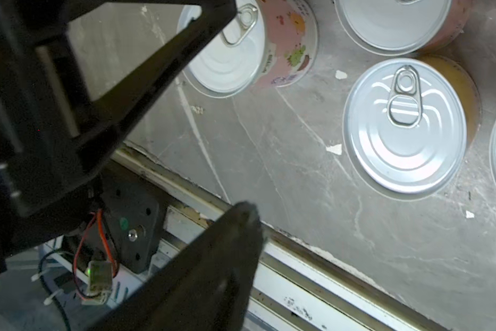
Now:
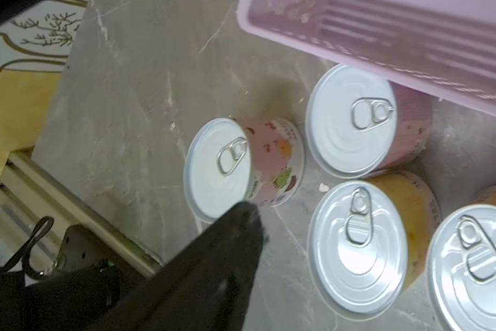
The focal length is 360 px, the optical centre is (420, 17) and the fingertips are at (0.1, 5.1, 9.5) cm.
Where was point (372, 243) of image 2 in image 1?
[422, 123]
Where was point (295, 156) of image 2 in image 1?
[309, 34]
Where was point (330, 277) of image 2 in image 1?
[369, 158]
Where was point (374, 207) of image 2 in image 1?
[424, 87]
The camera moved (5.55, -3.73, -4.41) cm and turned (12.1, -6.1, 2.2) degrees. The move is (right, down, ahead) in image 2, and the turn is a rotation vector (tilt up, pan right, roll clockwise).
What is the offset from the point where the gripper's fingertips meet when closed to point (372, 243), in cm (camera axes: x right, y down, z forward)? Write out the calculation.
Same point in image 1: (422, 123)
Lens distortion: small
Without the rotation = (422, 123) rotated by (-12.1, 6.1, -2.2) degrees = (469, 213)
Shift in x = 469 - 372 = 97 px
Pixels from centre = 469 - 420 = 49 px
Depth = (focal length * move right - pixels from centre * move ahead) / shift = (360 * 5.55 - 49 * (-4.41)) / 97 = (1998 - (-216.09)) / 97 = 2214.09 / 97 = 22.8 cm
Right of the camera ≈ -3.1 cm
Down from the camera ≈ 13.3 cm
From the fingertips = (right, down, depth) - fingertips = (-3.1, 13.3, 22.8) - (0.1, 5.1, 9.5) = (-3.2, 8.2, 13.3) cm
Is that point where the fingertips would close? no
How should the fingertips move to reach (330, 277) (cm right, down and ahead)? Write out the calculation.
Same point in image 1: (369, 158)
Lens distortion: small
Without the rotation = (369, 158) rotated by (-12.1, 6.1, -2.2) degrees = (412, 255)
Shift in x = 412 - 330 = 82 px
Pixels from centre = 412 - 420 = -8 px
Depth = (focal length * move right - pixels from centre * move ahead) / shift = (360 * 5.55 - (-8) * (-4.41)) / 82 = (1998 - 35.28) / 82 = 1962.72 / 82 = 23.9 cm
Right of the camera ≈ -6.1 cm
Down from the camera ≈ 16.2 cm
From the fingertips = (right, down, depth) - fingertips = (-6.1, 16.2, 23.9) - (0.1, 5.1, 9.5) = (-6.2, 11.1, 14.4) cm
Is that point where the fingertips would close? no
